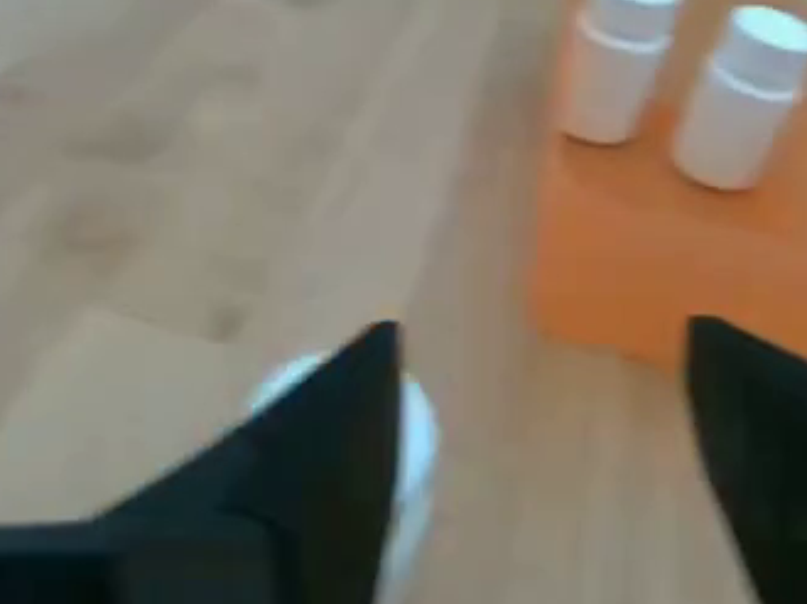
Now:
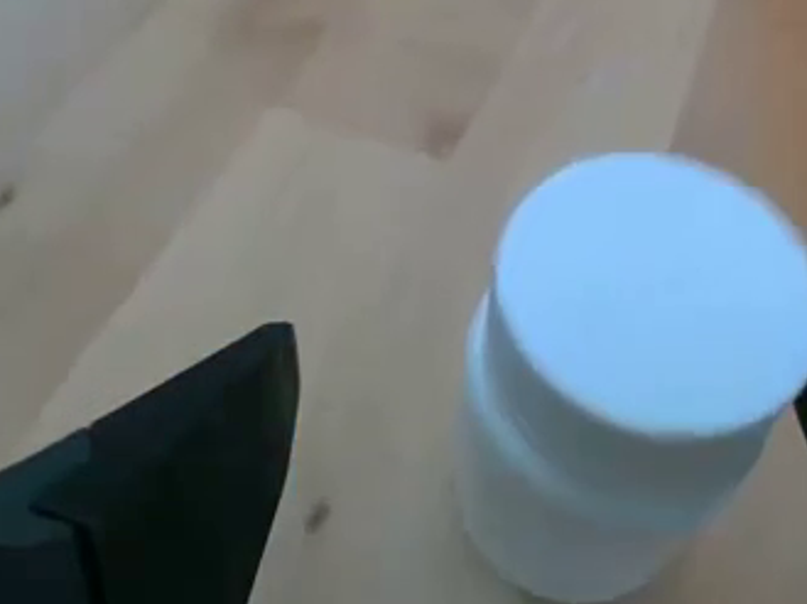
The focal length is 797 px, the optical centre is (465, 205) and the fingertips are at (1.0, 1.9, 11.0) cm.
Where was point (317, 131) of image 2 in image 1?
[126, 326]
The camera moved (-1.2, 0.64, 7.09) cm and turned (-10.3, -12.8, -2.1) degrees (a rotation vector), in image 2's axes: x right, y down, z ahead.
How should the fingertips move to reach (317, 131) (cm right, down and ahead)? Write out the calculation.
Match in image 1: (126, 326)
Lens distortion: small
Without the rotation = (126, 326) rotated by (10.3, 12.8, 2.1) degrees = (322, 170)
Shift in y = 170 − 131 = 39 px
Pixels from centre = 170 − 205 = -35 px
Depth = (focal length × move down − pixels from centre × move ahead) / shift = (797 × 0.64 − (-35) × 7.09) / 39 = (510.08 − (-248.15)) / 39 = 758.23 / 39 = 19.4 cm
Right of the camera = (x − centre x) × depth / focal length = (317 − 465) × 19.4 / 797 = -3.6 cm
Down from the camera = (y − centre y) × depth / focal length = (131 − 205) × 19.4 / 797 = -1.8 cm
From the fingertips = (right, down, depth) − fingertips = (-3.6, -1.8, 19.4) − (1.0, 1.9, 11.0) = (-4.6, -3.7, 8.4) cm
Would the fingertips close on that exact spot? no
